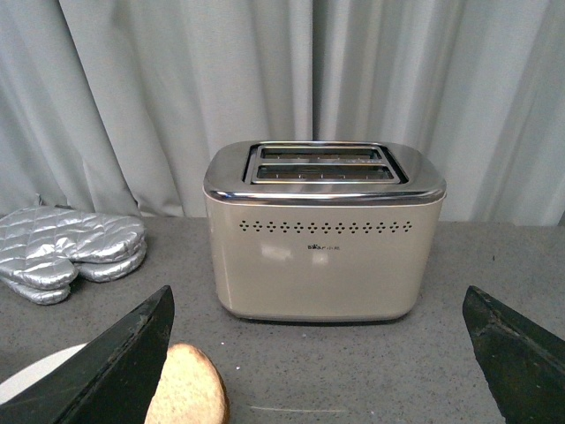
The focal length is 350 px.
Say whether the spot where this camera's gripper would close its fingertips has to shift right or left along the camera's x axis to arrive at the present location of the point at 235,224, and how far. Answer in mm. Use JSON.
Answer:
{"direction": "left", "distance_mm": 55}

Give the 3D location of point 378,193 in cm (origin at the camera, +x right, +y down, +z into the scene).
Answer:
(9.0, -2.1, 33.1)

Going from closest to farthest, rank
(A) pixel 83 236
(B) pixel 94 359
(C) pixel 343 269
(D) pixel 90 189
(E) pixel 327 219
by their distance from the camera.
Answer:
(B) pixel 94 359 < (E) pixel 327 219 < (C) pixel 343 269 < (A) pixel 83 236 < (D) pixel 90 189

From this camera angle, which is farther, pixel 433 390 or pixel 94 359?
pixel 433 390

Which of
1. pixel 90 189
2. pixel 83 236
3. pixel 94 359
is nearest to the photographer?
pixel 94 359

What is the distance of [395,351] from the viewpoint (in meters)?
0.393

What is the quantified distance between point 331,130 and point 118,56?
33.4 centimetres

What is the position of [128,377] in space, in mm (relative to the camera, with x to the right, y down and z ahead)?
(-33, 35, 75)

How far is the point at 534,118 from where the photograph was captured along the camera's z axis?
56.9 centimetres

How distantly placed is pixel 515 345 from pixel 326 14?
1.708 ft

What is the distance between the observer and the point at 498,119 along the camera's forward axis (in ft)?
1.749

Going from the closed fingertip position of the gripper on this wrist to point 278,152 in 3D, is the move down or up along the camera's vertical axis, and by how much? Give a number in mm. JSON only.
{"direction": "up", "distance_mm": 101}

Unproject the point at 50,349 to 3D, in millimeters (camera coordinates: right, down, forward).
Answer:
(-266, 153, 400)

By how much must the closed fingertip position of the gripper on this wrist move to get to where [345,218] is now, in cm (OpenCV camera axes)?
(5.2, -2.0, 23.6)

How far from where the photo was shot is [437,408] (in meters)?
0.338

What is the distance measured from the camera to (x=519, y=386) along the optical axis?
3.11 inches

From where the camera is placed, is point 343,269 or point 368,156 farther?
point 368,156

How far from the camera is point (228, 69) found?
0.499m

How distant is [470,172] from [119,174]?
1.948 feet

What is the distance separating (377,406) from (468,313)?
292 millimetres

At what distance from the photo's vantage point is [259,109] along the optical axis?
542 millimetres

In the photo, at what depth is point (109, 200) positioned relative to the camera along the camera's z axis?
2.044ft

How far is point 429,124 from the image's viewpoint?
0.596m

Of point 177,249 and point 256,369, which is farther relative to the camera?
point 177,249

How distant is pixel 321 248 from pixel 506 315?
0.890ft

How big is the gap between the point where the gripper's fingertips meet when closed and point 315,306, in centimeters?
30.9

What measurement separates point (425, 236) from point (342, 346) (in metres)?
0.156
